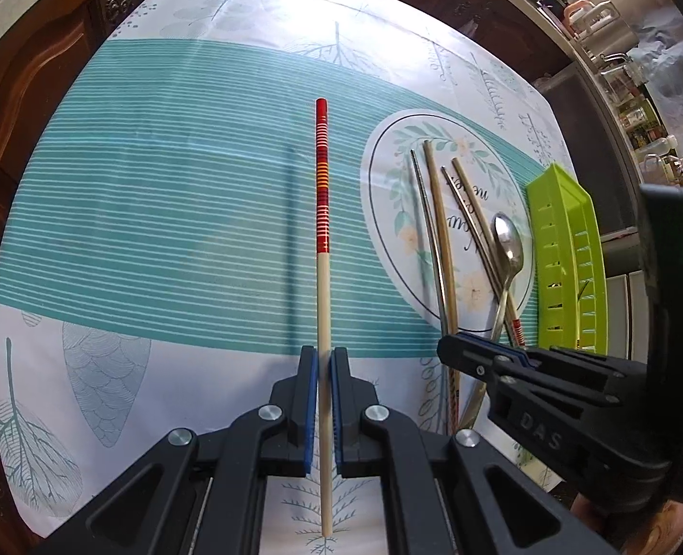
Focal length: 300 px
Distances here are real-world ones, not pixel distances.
### How far would I have to move to get from point (121, 308) to point (509, 393) in a straight line?
18.6 centimeters

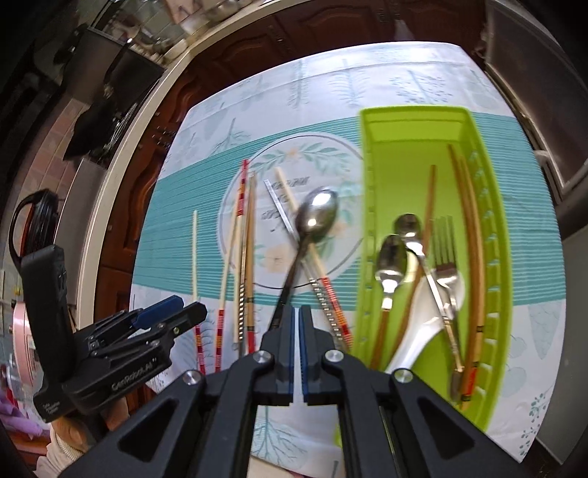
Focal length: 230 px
### How far would I have to move to get from point (439, 196) to point (247, 159) in a straight line?
25.4 centimeters

